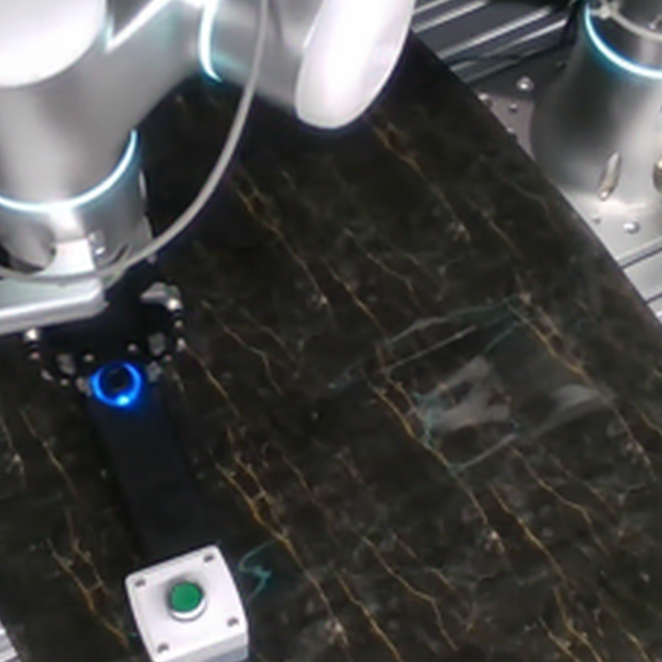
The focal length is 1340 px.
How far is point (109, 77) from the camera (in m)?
0.683
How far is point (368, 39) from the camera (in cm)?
69.0
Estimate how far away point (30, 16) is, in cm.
61.5
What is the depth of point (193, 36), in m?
0.707
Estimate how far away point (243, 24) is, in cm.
69.6
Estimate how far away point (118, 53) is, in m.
0.676
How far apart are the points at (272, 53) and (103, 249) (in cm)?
17.2
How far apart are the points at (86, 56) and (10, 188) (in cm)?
10.4
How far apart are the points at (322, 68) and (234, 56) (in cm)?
5.2
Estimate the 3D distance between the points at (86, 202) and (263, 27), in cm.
14.4
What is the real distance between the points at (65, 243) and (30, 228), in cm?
2.3
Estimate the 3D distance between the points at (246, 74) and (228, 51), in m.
0.015
